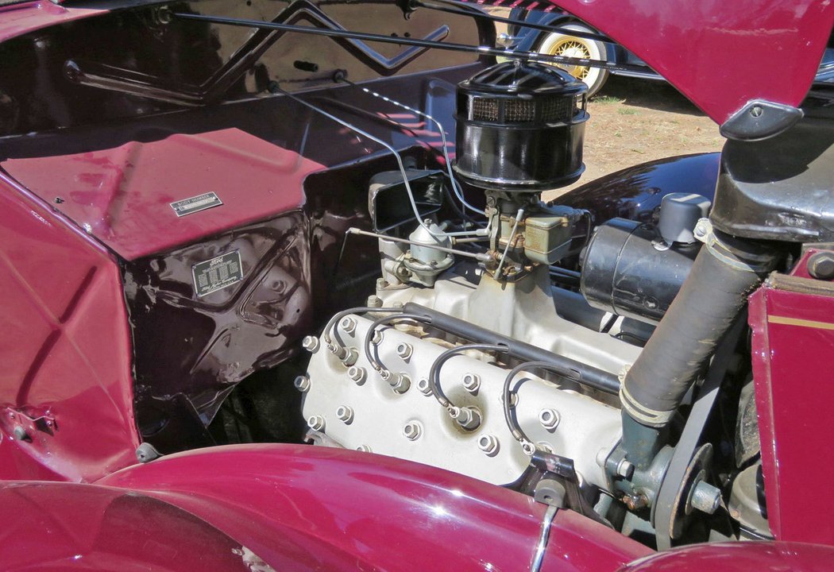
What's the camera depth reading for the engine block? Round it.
Roughly 159 centimetres from the viewpoint.

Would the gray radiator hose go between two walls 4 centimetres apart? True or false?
False.

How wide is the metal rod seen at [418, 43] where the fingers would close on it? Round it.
I'd say 1 centimetre.

